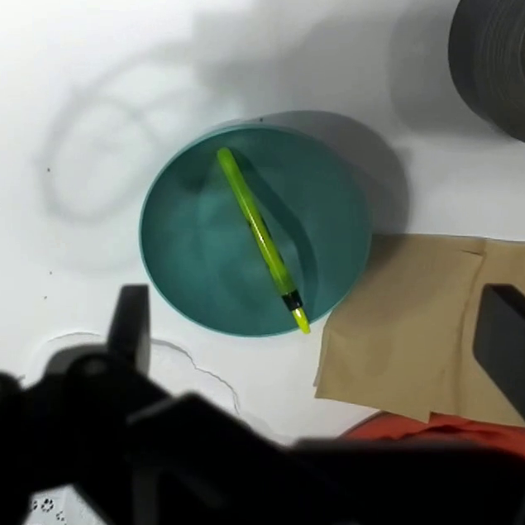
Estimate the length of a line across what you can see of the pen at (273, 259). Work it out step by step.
Physical span ≈ 15.9 cm
Opposite edges: (222, 148), (307, 332)
Span in the image = √((307 - 222)² + (332 - 148)²) = 203 px
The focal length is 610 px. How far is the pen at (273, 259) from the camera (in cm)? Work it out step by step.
Depth = focal length · physical span / span in the image = 610 · 15.9 / 203 = 47.8 cm
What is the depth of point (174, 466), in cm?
8.6
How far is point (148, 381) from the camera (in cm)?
11.2
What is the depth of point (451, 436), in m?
0.594
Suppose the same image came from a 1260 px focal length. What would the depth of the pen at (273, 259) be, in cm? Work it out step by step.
Depth = focal length · physical span / span in the image = 1260 · 15.9 / 203 = 98.7 cm
